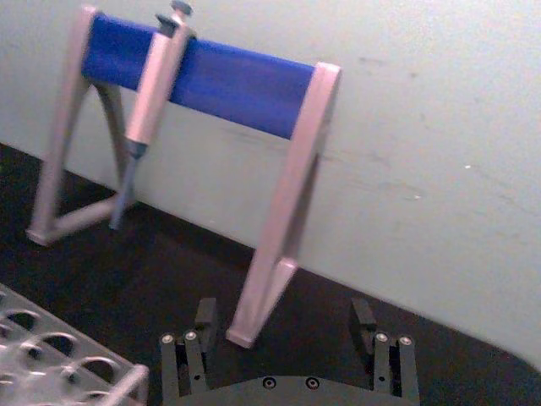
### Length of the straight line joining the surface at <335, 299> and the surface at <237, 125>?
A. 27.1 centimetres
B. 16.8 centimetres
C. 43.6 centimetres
A

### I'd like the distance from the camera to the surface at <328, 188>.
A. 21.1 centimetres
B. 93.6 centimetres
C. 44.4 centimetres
C

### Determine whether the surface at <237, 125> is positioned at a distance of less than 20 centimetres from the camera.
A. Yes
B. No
B

